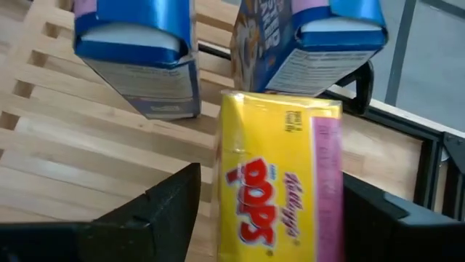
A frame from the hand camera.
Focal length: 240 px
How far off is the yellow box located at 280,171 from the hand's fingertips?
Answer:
Around 0.033 m.
